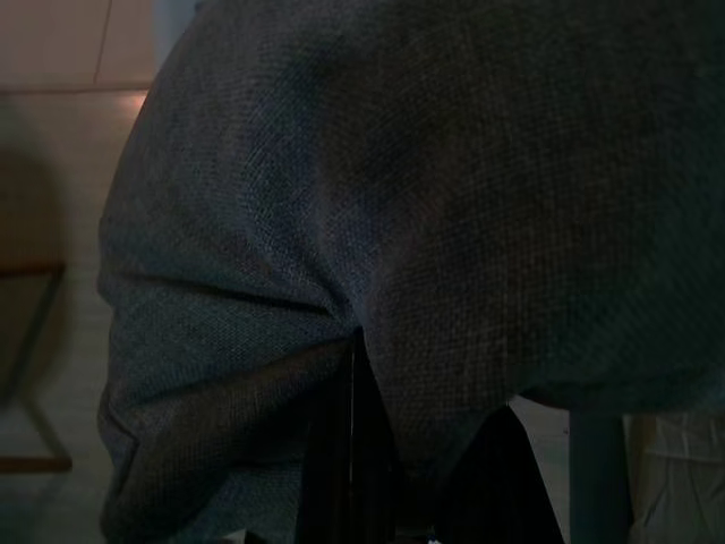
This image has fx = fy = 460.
For this image, determine the depth of the surface at (90, 466). Report lengths in millimeters. Answer in JSON.
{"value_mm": 836}

Camera distance of the surface at (292, 241) in millimeters? Answer in JSON.
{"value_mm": 86}

Depth estimate for the surface at (228, 459), please. Report lengths in millimeters. Answer in JSON.
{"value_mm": 96}

